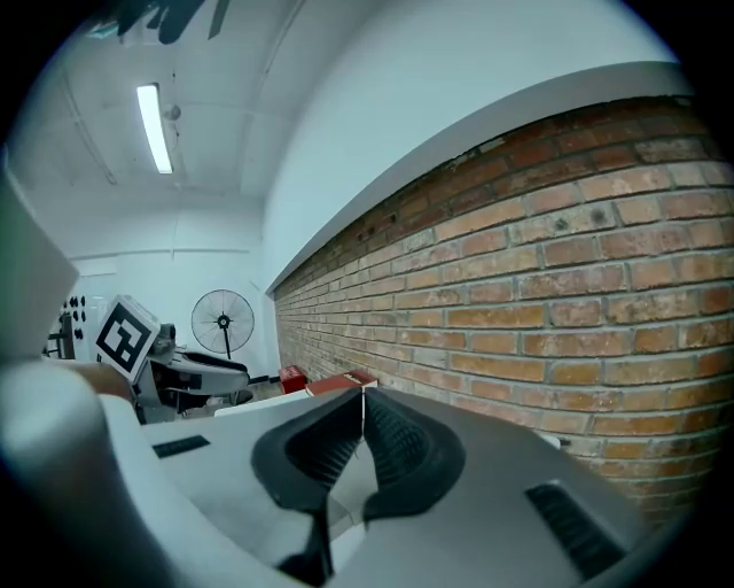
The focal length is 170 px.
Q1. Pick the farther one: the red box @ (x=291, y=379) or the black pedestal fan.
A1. black pedestal fan

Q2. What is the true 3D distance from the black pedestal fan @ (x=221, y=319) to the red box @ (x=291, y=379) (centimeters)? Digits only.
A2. 127.6

